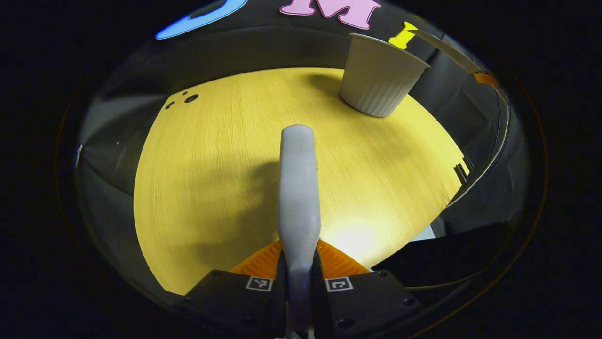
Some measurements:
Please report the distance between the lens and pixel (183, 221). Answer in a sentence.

Pixel (183, 221) sits 180 millimeters from the camera.

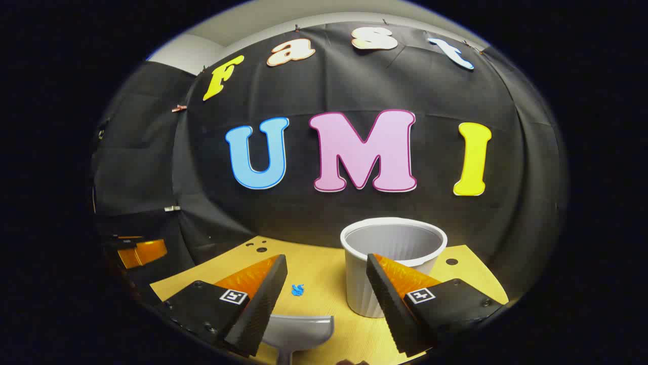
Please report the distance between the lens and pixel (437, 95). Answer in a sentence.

Pixel (437, 95) sits 349 millimeters from the camera.

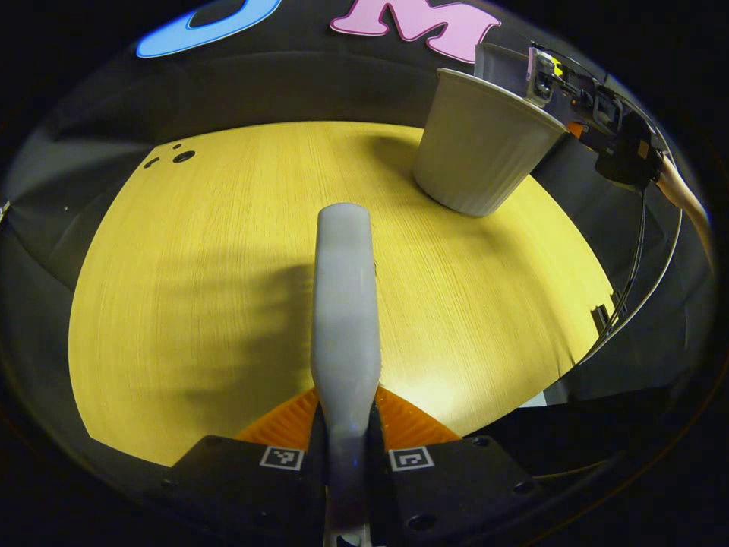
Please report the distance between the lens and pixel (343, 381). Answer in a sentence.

Pixel (343, 381) sits 101 millimeters from the camera.

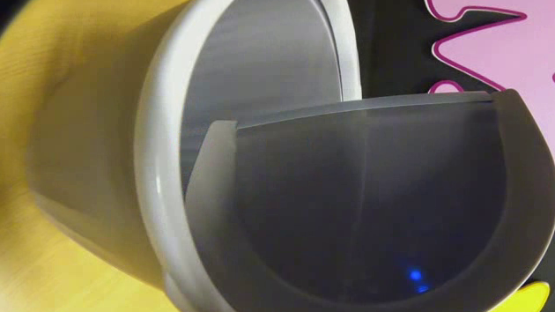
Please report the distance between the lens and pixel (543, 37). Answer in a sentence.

Pixel (543, 37) sits 192 millimeters from the camera.

